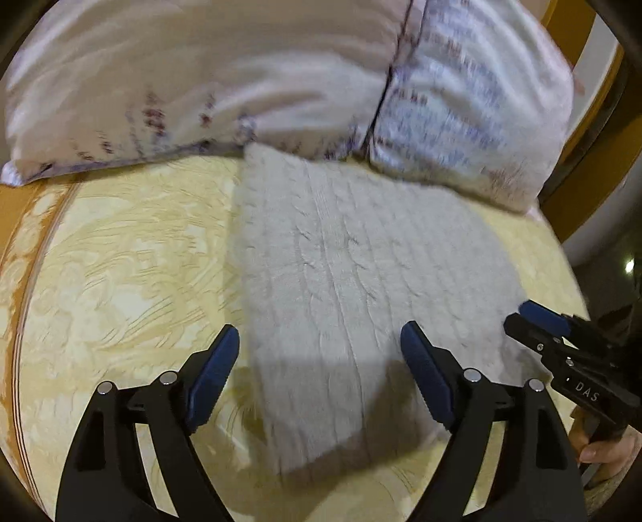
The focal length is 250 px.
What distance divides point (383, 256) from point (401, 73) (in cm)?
20.2

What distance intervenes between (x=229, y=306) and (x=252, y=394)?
0.184ft

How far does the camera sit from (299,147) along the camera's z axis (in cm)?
22.1

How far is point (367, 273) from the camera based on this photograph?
15.3cm

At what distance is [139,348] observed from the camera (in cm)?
11.5

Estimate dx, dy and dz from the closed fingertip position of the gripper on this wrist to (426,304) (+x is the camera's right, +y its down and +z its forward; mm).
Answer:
(70, -7, 18)

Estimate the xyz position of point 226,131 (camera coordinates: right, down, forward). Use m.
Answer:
(-0.084, -0.116, 0.189)

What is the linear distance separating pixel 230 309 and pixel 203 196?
10.0cm

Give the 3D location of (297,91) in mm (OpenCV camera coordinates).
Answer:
(-19, -148, 178)

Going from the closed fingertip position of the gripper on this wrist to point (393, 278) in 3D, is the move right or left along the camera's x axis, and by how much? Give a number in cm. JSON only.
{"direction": "right", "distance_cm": 4.8}

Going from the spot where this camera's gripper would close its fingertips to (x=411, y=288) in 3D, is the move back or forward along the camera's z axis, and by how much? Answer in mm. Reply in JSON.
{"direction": "forward", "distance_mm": 23}

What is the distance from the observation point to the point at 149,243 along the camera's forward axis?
15.2 centimetres

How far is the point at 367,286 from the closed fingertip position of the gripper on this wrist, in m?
0.038

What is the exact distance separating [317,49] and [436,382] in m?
0.251

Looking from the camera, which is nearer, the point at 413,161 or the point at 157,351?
the point at 157,351

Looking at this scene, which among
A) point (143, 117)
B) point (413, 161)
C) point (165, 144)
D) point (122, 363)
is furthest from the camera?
point (413, 161)

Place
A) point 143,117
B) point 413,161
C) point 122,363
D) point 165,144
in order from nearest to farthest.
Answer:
point 122,363 → point 143,117 → point 165,144 → point 413,161

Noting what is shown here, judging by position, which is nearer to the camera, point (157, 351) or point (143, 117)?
point (157, 351)

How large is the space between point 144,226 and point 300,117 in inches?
6.40

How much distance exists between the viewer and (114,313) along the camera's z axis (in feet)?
0.395

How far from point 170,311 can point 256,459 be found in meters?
0.102

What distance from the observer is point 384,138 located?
232mm

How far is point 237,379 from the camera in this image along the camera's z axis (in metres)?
0.123

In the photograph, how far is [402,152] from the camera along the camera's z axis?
0.234 m

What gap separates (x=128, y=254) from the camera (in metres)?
0.144

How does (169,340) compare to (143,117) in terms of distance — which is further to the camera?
(143,117)

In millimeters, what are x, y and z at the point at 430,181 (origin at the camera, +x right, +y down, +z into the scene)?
(131, -94, 260)
